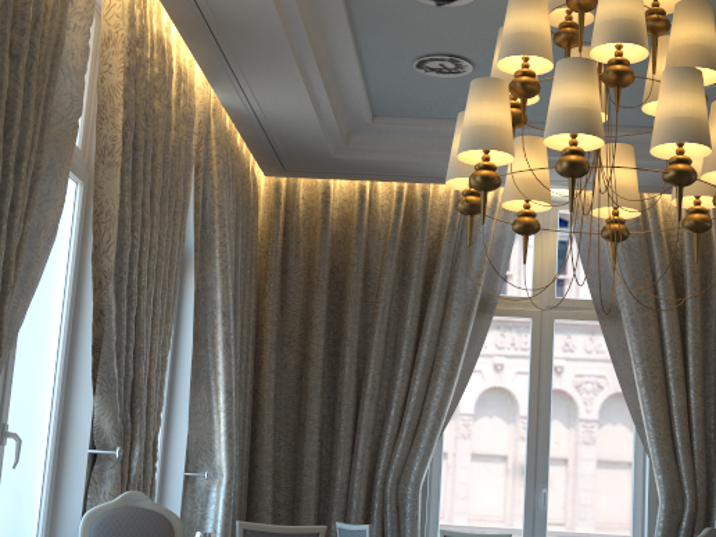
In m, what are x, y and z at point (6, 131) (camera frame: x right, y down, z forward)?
(-1.47, -0.57, 5.22)

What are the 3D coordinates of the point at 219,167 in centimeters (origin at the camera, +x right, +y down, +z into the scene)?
(-102, -75, 916)

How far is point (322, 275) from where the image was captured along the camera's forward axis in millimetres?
10714

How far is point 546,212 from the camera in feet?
36.5

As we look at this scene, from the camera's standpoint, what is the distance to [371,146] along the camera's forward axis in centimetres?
1012

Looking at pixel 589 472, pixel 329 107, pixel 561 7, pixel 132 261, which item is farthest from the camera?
pixel 589 472

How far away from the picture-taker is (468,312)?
10482mm

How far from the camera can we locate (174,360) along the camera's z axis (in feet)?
31.3

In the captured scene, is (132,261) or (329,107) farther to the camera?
(329,107)

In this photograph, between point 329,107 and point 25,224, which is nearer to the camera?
point 25,224

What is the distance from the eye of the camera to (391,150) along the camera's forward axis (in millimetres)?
10114

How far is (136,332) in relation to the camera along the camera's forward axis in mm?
7201

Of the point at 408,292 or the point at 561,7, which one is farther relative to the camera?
the point at 408,292

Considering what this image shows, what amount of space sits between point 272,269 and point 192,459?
2056mm

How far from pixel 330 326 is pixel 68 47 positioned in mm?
5072

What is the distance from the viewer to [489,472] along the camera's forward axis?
55.9 feet

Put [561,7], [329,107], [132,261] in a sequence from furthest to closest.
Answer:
[329,107]
[132,261]
[561,7]

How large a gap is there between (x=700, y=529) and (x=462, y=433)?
7.34 m

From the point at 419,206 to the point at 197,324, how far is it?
2.55 m

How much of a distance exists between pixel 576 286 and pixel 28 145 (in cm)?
1289

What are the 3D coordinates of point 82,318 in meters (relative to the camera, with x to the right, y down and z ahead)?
(-1.59, 0.29, 7.19)

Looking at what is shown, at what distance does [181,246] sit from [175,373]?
66.9 inches

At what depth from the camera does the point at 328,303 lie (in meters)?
10.9
